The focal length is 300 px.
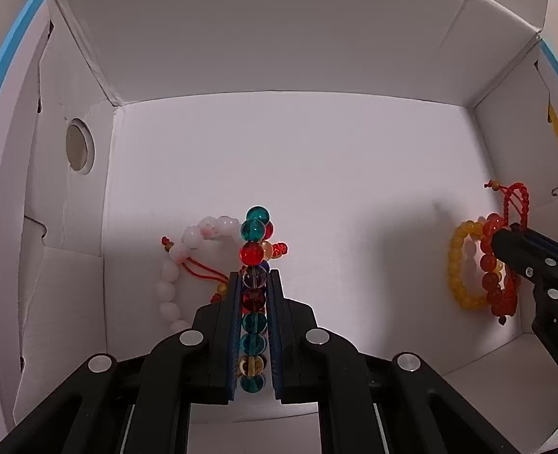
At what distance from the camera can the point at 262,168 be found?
187 millimetres

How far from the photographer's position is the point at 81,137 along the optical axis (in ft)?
0.455

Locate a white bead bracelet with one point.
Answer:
[179, 262]

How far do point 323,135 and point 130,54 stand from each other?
14.0cm

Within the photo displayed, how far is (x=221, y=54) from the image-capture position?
0.158m

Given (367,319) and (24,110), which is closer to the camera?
(24,110)

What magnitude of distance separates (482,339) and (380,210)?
0.139 m

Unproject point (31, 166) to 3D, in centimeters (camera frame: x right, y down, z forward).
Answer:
(-10.3, -2.4, 8.9)

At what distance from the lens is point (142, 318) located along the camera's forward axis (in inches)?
6.18

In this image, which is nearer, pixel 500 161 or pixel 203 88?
pixel 203 88

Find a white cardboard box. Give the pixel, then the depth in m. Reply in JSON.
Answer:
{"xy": [284, 166], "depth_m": 0.189}

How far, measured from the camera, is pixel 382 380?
0.066 meters

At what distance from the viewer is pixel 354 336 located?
171 mm

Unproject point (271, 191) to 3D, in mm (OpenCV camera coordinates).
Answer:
(-5, -22, 184)

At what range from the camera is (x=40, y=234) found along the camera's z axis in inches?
3.82

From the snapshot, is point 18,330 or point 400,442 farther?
point 18,330

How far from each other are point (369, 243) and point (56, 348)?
187 mm

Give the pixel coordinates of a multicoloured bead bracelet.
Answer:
(252, 253)

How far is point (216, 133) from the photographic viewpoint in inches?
7.40

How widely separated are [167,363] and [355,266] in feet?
0.461
